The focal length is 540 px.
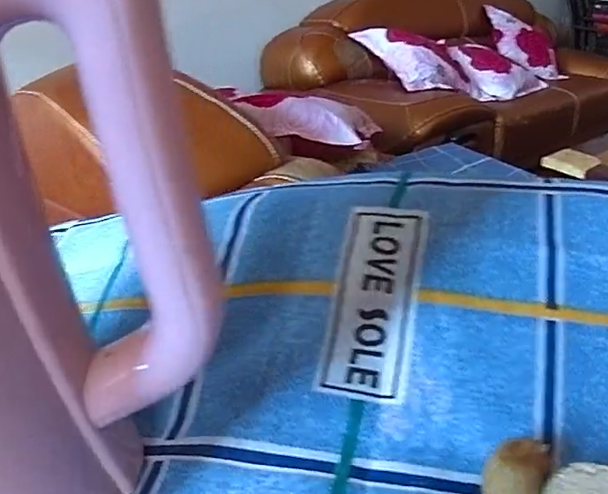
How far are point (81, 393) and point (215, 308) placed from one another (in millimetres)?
60

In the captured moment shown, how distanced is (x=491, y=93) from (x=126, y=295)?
217.9 centimetres

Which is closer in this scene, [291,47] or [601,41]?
[291,47]

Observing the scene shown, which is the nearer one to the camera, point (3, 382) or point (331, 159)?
point (3, 382)

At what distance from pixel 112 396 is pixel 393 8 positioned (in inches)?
101.39

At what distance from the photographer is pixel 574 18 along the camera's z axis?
10.851ft

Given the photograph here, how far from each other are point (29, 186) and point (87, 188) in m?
0.840

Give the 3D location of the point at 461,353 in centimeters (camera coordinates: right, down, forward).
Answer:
(6.4, 4.3, 21.0)

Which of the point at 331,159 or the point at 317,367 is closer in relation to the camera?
the point at 317,367

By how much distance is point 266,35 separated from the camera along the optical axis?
233.0cm

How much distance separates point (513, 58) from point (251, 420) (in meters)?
2.789

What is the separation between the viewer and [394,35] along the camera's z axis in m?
2.112

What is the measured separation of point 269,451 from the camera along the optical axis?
0.198 m

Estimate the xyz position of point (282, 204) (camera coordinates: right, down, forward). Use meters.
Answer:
(-0.011, -0.022, 0.281)

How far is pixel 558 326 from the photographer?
0.210 metres

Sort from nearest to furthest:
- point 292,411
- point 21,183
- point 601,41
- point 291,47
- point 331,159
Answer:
1. point 21,183
2. point 292,411
3. point 331,159
4. point 291,47
5. point 601,41

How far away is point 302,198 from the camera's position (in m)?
0.282

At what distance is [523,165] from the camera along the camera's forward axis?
81.80 inches

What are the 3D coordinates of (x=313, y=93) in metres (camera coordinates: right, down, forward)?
(0.026, -0.618, 2.106)

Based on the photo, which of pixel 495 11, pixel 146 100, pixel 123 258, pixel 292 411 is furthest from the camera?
pixel 495 11

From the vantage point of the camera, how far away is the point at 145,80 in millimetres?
128

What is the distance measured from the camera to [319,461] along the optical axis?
0.192 metres

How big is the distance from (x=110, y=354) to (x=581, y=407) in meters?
0.181
